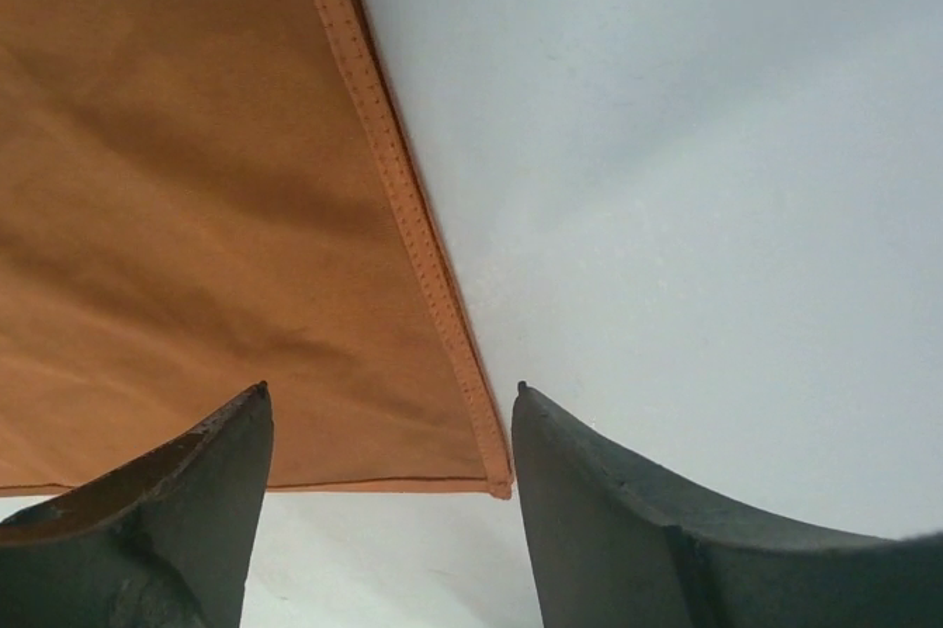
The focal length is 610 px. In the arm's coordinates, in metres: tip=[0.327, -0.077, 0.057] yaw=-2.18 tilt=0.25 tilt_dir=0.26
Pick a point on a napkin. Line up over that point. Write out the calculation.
Napkin: pixel (106, 226)
Spot straight below the gripper: (419, 288)
Error right in the picture ≈ -0.097 m
Error up in the picture ≈ 0.010 m
Picture right, in the arm's axes = (cos(yaw), sin(yaw)) = (cos(-2.18), sin(-2.18)) = (-0.572, -0.820)
Picture up, in the arm's axes = (-sin(yaw), cos(yaw)) = (0.820, -0.572)
Move = error right · picture right + error up · picture up = -0.097 · (-0.572, -0.820) + 0.010 · (0.820, -0.572) = (0.064, 0.074) m
New position = tip + move = (0.327, -0.077) + (0.064, 0.074) = (0.391, -0.003) m
Distance to move = √(0.064² + 0.074²) = 0.098 m
Lined up to begin with (within 0.02 m)? 0.098 ≥ 0.02, so no
